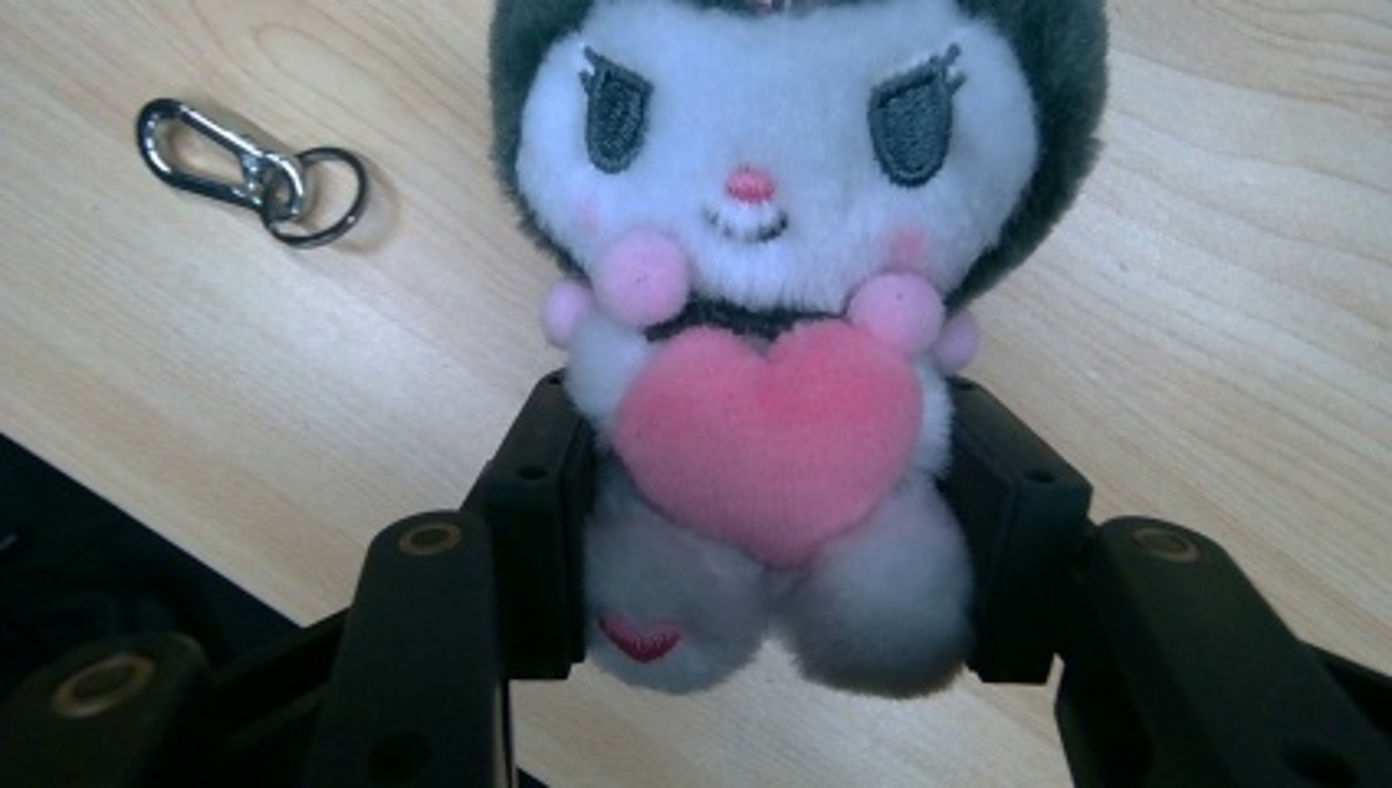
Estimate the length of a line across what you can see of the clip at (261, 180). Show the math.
Physical size ~ 5.9 cm
Opposite edges: (138, 143), (358, 209)
Size in pixels = sqrt((358 - 138)**2 + (209 - 143)**2) = 230 px
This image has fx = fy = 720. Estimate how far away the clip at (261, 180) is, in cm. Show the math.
Depth = focal length * physical size / size in pixels = 720 * 5.9 / 230 = 18.5 cm
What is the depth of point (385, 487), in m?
0.20
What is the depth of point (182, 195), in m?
0.20
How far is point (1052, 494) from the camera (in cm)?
7.3
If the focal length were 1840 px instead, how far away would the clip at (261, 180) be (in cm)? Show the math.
Depth = focal length * physical size / size in pixels = 1840 * 5.9 / 230 = 47.2 cm
